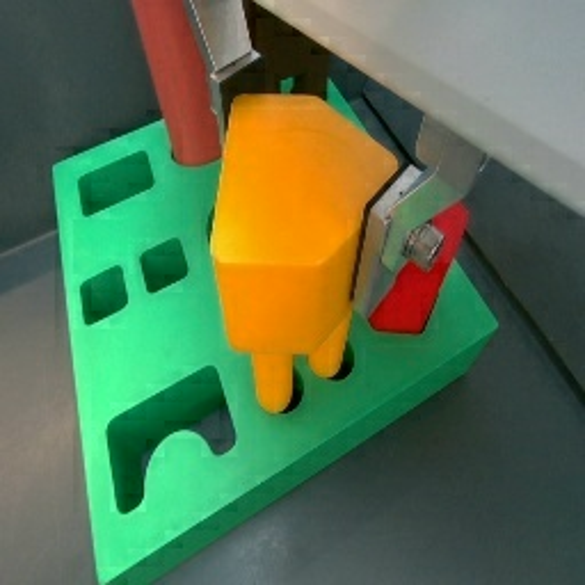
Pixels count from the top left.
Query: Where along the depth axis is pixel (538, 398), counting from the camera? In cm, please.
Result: 23.7 centimeters
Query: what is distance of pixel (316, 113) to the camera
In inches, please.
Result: 5.5 inches
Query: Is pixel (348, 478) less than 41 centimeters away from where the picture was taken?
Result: yep
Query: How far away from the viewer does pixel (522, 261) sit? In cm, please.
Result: 26.0 centimeters
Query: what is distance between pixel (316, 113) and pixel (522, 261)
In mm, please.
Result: 206 millimeters
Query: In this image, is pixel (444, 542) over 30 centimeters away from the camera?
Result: nope
